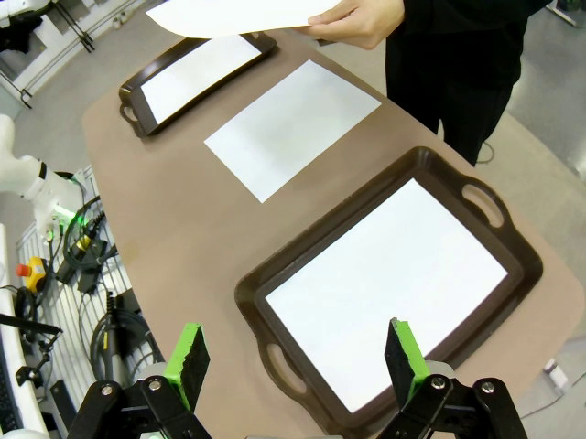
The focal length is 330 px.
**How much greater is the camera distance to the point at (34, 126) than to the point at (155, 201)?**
2.121 meters

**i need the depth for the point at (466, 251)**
0.442 meters

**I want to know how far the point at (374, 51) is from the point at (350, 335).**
1.993 meters

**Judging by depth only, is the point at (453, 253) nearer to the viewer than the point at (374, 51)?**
yes

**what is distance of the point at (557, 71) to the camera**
1.529 meters

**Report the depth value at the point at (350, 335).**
0.439 meters

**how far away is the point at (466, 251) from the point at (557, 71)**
2.171 meters

